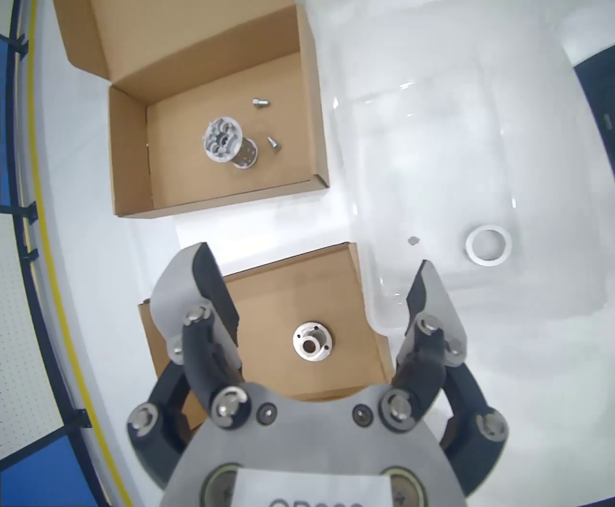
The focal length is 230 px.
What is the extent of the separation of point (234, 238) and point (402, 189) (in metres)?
0.246

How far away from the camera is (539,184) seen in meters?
0.246

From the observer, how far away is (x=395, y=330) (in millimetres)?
296

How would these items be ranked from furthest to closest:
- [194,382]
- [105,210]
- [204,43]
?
1. [105,210]
2. [204,43]
3. [194,382]

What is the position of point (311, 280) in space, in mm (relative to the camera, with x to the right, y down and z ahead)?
(8, 37, 324)

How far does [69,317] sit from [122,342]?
488 mm

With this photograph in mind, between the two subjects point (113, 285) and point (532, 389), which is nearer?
point (532, 389)

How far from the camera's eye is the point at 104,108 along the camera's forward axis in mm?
1186

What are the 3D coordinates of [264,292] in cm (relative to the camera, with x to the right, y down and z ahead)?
(-6.2, 5.6, 34.3)

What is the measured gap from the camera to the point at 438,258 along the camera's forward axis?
0.279 meters

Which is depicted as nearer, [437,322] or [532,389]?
[437,322]

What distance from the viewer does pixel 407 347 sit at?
8.5 cm

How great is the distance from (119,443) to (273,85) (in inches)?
78.61

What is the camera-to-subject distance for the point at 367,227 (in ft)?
0.980

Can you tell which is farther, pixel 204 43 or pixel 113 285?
pixel 113 285

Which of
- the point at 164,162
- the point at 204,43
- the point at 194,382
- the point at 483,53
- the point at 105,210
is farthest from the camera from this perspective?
the point at 105,210

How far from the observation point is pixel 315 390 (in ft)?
1.069

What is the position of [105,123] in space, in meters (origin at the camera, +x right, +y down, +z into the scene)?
(-1.113, -0.726, 1.191)

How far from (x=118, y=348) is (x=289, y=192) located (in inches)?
60.67

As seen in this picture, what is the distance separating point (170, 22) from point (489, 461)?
49.1 cm

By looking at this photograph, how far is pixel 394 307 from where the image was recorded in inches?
11.59

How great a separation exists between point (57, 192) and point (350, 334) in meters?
1.973

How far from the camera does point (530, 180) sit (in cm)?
24.9
